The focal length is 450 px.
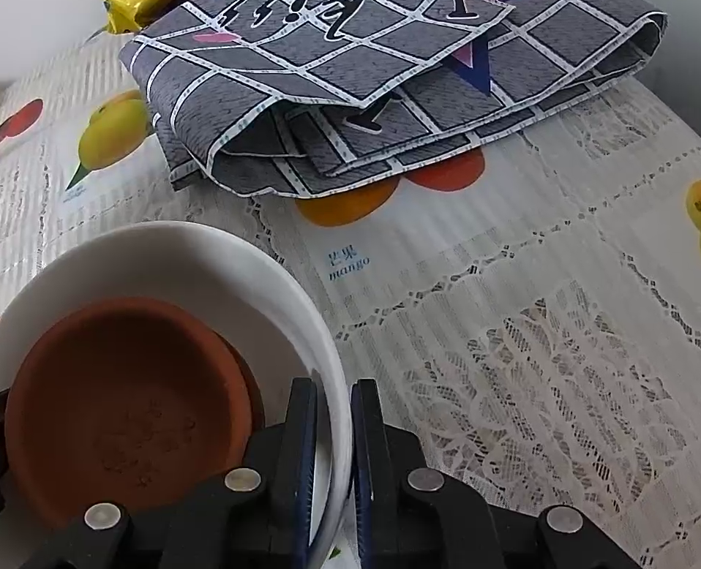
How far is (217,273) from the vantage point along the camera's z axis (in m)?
0.125

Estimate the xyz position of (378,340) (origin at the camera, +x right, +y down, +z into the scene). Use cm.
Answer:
(1.0, 1.9, 15.5)

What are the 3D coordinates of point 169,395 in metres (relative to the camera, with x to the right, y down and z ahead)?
(-0.054, 0.033, 0.124)

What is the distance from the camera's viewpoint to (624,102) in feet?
0.623

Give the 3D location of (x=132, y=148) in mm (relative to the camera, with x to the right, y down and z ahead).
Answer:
(-127, -80, 234)

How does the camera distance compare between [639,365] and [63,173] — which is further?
[63,173]

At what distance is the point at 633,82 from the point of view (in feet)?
0.645

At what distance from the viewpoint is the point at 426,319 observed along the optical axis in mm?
156

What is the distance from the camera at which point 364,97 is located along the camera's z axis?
0.550 feet

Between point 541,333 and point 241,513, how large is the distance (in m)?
0.114

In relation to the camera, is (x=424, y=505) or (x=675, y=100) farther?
(x=675, y=100)

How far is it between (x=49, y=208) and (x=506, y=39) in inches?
10.65

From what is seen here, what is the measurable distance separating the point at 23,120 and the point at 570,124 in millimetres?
403

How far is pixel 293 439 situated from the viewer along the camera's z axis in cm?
8.8

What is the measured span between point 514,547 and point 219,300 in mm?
102

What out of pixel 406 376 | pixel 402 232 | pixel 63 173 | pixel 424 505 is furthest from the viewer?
pixel 63 173

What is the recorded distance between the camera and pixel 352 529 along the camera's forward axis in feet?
0.412

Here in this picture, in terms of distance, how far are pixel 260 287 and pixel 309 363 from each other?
2.5 centimetres

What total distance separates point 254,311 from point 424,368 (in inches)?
2.35

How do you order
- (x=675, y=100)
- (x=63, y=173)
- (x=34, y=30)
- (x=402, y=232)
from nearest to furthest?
(x=402, y=232) → (x=63, y=173) → (x=675, y=100) → (x=34, y=30)

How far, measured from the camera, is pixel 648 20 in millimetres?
157

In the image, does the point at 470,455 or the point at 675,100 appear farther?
the point at 675,100

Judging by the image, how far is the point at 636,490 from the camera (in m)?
0.110
